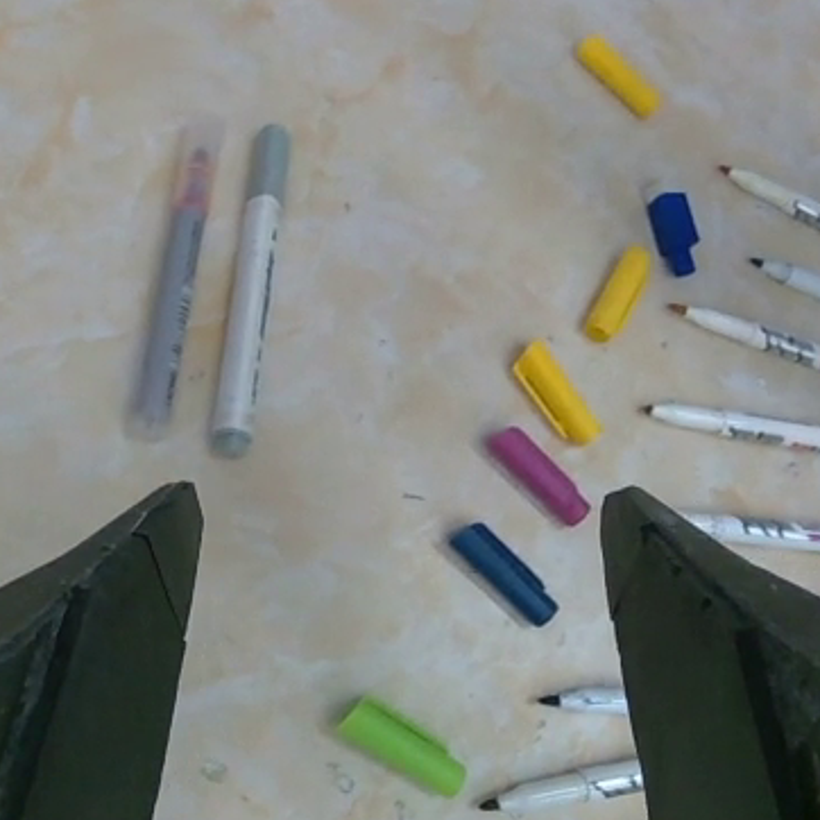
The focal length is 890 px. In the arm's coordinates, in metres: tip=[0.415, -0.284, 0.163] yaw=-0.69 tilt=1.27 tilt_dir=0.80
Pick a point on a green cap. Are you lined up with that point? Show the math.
Green cap: at (374, 725)
Where the gripper would land if lowered straight down: (303, 625)
Offset right in the image ≈ 0.022 m
Offset up in the image ≈ -0.030 m
Image right, in the arm's axes = (cos(yaw), sin(yaw)) = (cos(-0.69), sin(-0.69)) = (0.771, -0.637)
Image up, in the arm's axes = (-sin(yaw), cos(yaw)) = (0.637, 0.771)
Move = offset right × image right + offset up × image up = 0.022 × (0.771, -0.637) + (-0.030) × (0.637, 0.771) = (-0.002, -0.037) m
Goal = tip + move = (0.415, -0.284) + (-0.002, -0.037) = (0.413, -0.321) m
Distance to move = √((-0.002)² + (-0.037)²) = 0.037 m
Lined up (within 0.02 m)? 0.037 ≥ 0.02, so no
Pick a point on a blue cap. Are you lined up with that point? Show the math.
Blue cap: at (485, 553)
Where the gripper would land if lowered straight down: (303, 625)
Offset right in the image ≈ 0.059 m
Offset up in the image ≈ 0.024 m
Image right, in the arm's axes = (cos(yaw), sin(yaw)) = (cos(-0.69), sin(-0.69)) = (0.771, -0.637)
Image up, in the arm's axes = (-sin(yaw), cos(yaw)) = (0.637, 0.771)
Move = offset right × image right + offset up × image up = 0.059 × (0.771, -0.637) + 0.024 × (0.637, 0.771) = (0.061, -0.019) m
Goal = tip + move = (0.415, -0.284) + (0.061, -0.019) = (0.476, -0.303) m
Distance to move = √(0.061² + (-0.019)²) = 0.064 m
Lined up (within 0.02 m)? 0.064 ≥ 0.02, so no
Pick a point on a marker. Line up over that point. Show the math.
Marker: at (753, 334)
Where the gripper would land if lowered straight down: (303, 625)
Offset right in the image ≈ 0.175 m
Offset up in the image ≈ 0.119 m
Image right, in the arm's axes = (cos(yaw), sin(yaw)) = (cos(-0.69), sin(-0.69)) = (0.771, -0.637)
Image up, in the arm's axes = (-sin(yaw), cos(yaw)) = (0.637, 0.771)
Move = offset right × image right + offset up × image up = 0.175 × (0.771, -0.637) + 0.119 × (0.637, 0.771) = (0.211, -0.020) m
Goal = tip + move = (0.415, -0.284) + (0.211, -0.020) = (0.626, -0.304) m
Distance to move = √(0.211² + (-0.020)²) = 0.212 m
Lined up before moving (within 0.02 m)? 0.212 ≥ 0.02, so no
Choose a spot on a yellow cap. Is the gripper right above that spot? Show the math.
Yellow cap: at (610, 69)
Where the gripper would land if lowered straight down: (303, 625)
Offset right in the image ≈ 0.120 m
Offset up in the image ≈ 0.233 m
Image right, in the arm's axes = (cos(yaw), sin(yaw)) = (cos(-0.69), sin(-0.69)) = (0.771, -0.637)
Image up, in the arm's axes = (-sin(yaw), cos(yaw)) = (0.637, 0.771)
Move = offset right × image right + offset up × image up = 0.120 × (0.771, -0.637) + 0.233 × (0.637, 0.771) = (0.241, 0.103) m
Goal = tip + move = (0.415, -0.284) + (0.241, 0.103) = (0.656, -0.181) m
Distance to move = √(0.241² + 0.103²) = 0.262 m
Lined up (within 0.02 m)? 0.262 ≥ 0.02, so no
